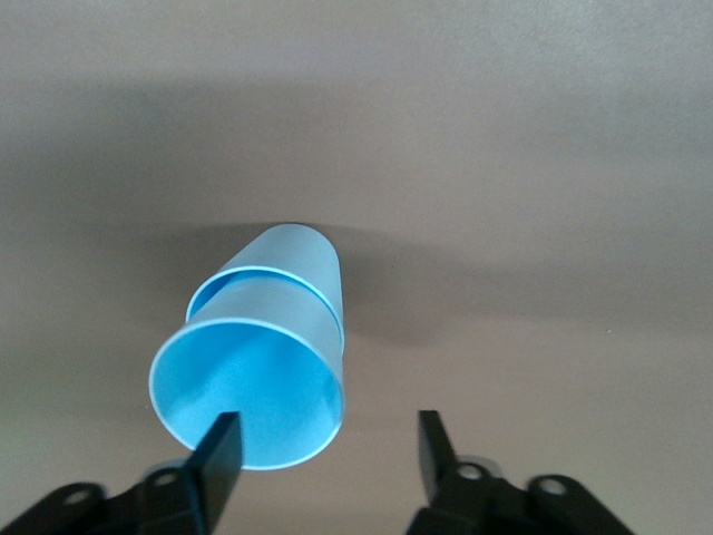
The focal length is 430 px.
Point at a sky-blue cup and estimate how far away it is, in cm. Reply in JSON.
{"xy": [256, 350], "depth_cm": 23.3}
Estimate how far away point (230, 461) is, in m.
0.140
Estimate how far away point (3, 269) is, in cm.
28.6
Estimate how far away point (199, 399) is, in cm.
19.0
